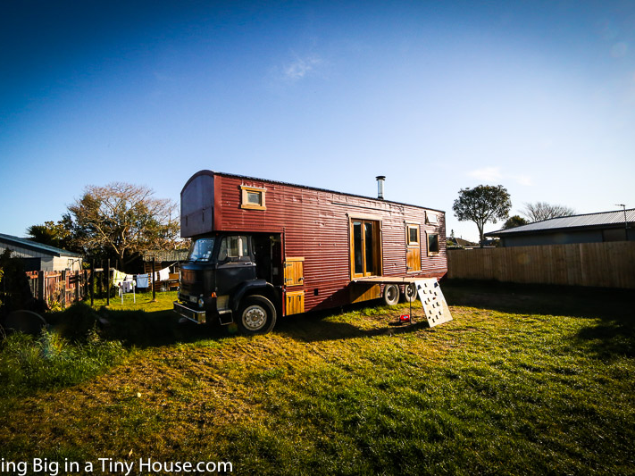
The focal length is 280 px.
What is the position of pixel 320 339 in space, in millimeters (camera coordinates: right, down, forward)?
(65, 2607, 7220)

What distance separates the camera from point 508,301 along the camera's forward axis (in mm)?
11632

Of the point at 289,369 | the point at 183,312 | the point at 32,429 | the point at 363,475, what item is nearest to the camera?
the point at 363,475

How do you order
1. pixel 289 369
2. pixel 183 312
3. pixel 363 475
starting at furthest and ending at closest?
pixel 183 312
pixel 289 369
pixel 363 475

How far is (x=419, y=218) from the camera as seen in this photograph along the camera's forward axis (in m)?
12.6

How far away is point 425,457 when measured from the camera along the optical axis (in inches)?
115

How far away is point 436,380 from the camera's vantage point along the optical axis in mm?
4590

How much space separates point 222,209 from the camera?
23.2 ft

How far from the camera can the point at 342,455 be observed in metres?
2.99

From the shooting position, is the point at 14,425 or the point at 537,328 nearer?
the point at 14,425

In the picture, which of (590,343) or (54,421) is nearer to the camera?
(54,421)

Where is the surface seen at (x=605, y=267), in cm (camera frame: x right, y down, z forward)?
(1303, 135, 1290)

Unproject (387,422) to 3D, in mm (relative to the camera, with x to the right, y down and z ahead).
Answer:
(854, 2274, 3477)

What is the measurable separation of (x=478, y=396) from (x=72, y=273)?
16883 mm

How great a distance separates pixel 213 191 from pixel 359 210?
5243 millimetres

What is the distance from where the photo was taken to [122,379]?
4.91 meters

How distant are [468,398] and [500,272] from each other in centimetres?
1520

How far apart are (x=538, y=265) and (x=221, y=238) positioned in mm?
16218

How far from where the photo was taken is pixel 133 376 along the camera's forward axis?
506 centimetres

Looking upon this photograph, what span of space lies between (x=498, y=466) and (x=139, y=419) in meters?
4.21

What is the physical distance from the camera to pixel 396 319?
9057 millimetres

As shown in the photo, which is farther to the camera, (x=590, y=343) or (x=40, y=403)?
(x=590, y=343)

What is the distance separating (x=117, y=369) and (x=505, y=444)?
629 cm
